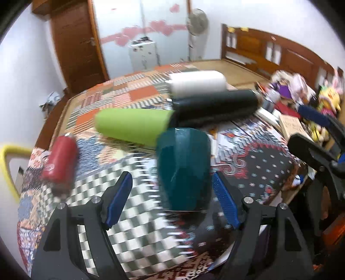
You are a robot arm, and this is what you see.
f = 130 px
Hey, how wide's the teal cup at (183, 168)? 5.4 cm
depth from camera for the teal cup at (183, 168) 11.7 cm
